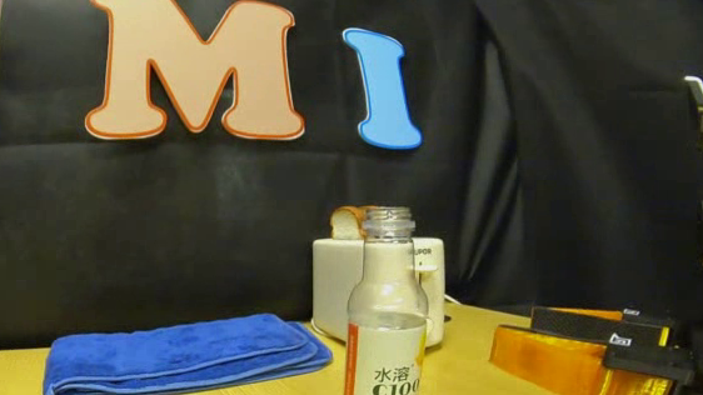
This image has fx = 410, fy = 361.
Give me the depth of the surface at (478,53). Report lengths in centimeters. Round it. Approximately 81 cm.
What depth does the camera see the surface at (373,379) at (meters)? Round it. About 0.24 m.
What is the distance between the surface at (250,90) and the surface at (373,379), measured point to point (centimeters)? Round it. Looks like 52 cm.
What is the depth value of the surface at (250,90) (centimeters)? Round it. 61 cm, roughly.
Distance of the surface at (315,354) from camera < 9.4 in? no
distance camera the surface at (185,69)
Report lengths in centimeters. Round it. Estimated at 55 cm.
